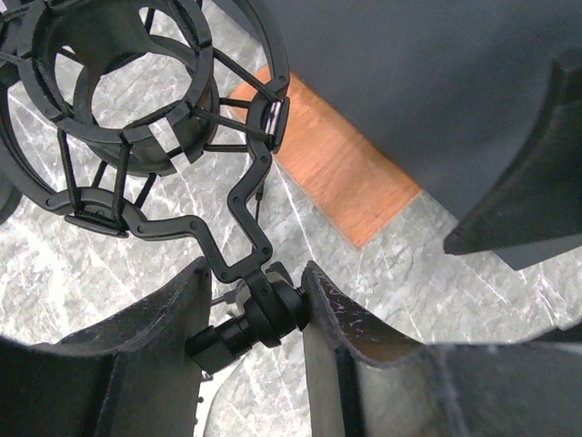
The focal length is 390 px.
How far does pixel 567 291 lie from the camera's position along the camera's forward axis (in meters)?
0.456

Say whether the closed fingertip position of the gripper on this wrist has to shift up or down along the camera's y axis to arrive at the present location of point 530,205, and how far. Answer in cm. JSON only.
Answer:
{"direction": "up", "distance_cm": 2.6}

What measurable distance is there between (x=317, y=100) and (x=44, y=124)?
0.977ft

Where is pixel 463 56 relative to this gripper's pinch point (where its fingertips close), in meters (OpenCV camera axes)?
(0.151, -0.148, 0.172)

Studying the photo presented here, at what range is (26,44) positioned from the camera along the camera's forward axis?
0.104 meters

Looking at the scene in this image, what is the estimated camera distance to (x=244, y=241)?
0.416 m

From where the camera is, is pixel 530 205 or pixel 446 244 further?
pixel 446 244

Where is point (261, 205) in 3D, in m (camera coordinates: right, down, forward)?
(-0.032, -0.014, 0.426)

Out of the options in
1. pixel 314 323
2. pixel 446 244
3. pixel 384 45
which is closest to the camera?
pixel 314 323

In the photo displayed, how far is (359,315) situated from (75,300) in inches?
14.90

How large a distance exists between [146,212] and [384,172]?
0.259 meters

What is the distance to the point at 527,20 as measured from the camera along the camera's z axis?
0.283 m

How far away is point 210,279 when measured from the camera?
136mm

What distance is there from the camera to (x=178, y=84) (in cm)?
43.5

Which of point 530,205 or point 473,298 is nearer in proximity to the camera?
point 530,205

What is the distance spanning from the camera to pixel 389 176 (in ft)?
1.429

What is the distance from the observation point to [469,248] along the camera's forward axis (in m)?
0.246

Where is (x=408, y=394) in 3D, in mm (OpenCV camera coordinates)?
(13, 19, 43)

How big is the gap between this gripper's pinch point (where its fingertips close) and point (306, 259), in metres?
0.276

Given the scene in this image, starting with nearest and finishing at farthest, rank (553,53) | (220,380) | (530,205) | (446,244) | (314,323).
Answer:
(314,323) → (530,205) → (446,244) → (553,53) → (220,380)

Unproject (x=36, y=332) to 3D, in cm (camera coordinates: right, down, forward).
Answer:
(-25.3, 11.4, 37.5)

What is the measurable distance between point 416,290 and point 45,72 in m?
0.404

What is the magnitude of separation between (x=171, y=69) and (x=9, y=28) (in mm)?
346

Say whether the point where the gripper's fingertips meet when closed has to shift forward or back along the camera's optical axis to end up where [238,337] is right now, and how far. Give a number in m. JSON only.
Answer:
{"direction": "back", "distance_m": 0.035}

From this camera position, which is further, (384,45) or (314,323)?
(384,45)

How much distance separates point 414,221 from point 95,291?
13.71 inches

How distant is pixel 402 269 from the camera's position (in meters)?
0.434
